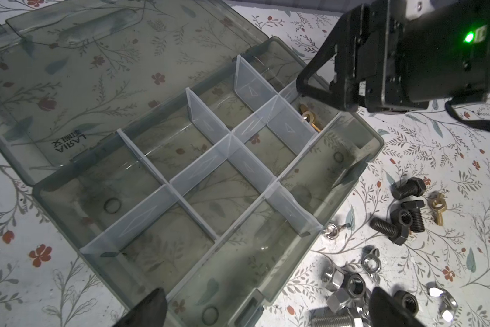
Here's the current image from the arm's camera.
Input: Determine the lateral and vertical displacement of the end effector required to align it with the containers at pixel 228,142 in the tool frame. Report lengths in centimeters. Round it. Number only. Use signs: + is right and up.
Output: -4, +3
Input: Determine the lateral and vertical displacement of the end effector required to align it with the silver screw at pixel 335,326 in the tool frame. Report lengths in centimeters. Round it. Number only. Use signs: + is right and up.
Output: +7, -13
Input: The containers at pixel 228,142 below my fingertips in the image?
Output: no
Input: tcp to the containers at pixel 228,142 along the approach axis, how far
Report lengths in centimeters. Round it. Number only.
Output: 14
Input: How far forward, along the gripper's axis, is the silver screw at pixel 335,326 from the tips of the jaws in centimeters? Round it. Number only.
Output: 6
